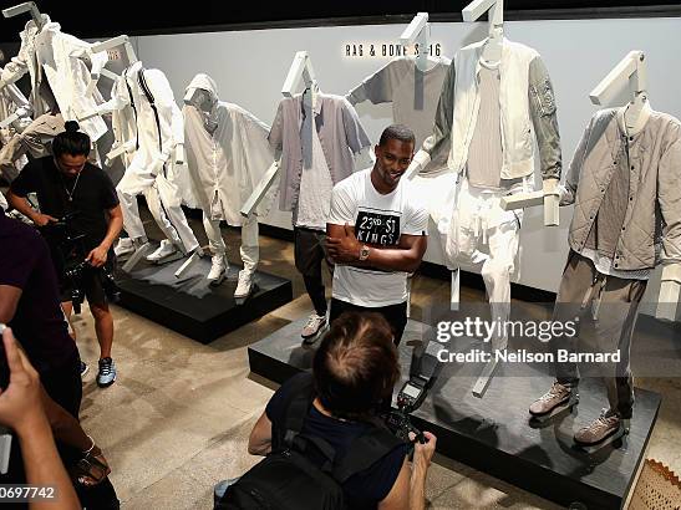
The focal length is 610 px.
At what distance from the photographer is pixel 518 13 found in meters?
4.00

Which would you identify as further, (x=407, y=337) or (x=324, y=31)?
(x=324, y=31)

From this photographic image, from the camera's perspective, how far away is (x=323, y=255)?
12.8ft

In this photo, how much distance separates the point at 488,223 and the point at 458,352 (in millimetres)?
687

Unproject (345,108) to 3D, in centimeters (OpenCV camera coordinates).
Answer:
(3, -88, 366)

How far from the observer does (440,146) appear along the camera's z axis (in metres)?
3.18

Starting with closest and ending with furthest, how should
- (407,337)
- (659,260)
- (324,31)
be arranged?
(659,260) < (407,337) < (324,31)

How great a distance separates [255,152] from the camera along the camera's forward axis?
438 cm

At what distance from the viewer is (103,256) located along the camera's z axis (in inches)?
134

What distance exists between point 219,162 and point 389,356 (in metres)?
3.17

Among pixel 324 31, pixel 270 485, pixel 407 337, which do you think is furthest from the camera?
pixel 324 31

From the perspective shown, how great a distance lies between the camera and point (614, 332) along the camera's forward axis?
8.64ft

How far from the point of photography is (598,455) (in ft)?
9.11

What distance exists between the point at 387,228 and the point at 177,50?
4.45 m

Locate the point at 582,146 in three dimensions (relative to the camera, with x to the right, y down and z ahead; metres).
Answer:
(1.06, -0.48, 2.66)

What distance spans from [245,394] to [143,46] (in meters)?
4.33

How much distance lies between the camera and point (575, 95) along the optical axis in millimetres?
3987

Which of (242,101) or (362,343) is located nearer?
(362,343)

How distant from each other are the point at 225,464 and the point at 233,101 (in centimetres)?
390

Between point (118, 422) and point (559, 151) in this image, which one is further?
point (118, 422)

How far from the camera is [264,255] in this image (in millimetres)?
6045

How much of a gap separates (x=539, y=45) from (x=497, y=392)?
2.29m

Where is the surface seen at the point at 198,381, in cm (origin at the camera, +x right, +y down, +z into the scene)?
(-91, 82, 396)
